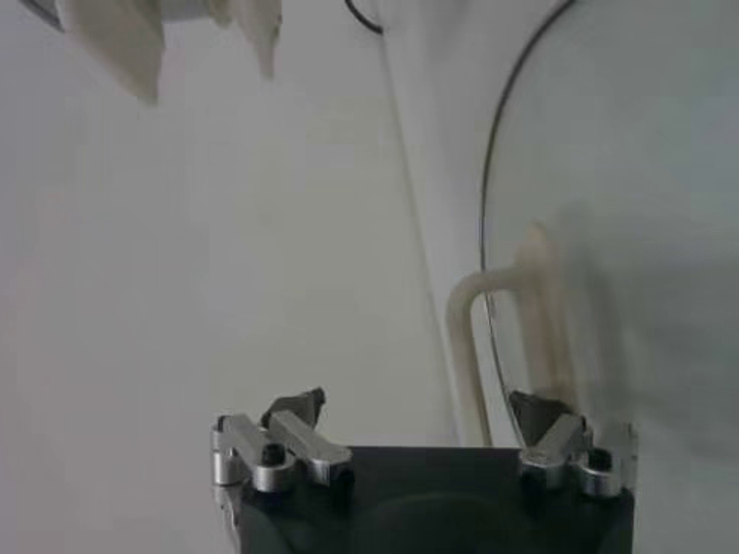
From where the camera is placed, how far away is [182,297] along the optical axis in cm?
52.4

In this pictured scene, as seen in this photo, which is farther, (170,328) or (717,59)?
(170,328)

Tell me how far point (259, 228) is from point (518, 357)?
1.042 feet

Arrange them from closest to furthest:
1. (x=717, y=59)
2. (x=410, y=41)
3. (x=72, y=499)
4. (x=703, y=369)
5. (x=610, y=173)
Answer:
(x=717, y=59), (x=703, y=369), (x=610, y=173), (x=410, y=41), (x=72, y=499)

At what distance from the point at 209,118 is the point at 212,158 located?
0.044 meters

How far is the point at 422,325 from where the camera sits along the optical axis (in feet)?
1.799

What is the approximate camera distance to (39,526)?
0.499 meters

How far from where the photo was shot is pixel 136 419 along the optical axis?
51.3 cm

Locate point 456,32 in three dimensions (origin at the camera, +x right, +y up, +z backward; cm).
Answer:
(5.9, 16.4, -32.7)

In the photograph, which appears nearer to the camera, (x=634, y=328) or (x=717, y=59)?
(x=717, y=59)

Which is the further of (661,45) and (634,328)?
(634,328)

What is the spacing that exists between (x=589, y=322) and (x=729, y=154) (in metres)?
0.129

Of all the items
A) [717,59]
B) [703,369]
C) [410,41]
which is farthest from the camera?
[410,41]

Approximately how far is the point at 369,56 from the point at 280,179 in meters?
0.171

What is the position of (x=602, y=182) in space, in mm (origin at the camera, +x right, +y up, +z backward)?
(100, 40, -206)

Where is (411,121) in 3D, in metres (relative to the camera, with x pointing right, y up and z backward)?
(0.042, 0.151, -0.480)

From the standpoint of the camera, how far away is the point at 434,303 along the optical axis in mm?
530

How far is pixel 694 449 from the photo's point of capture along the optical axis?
7.17 inches

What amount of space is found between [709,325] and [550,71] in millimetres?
135

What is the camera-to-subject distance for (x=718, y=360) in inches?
6.45

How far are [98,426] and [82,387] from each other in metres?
0.042

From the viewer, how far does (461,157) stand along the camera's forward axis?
14.48 inches

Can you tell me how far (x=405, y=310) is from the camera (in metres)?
0.548
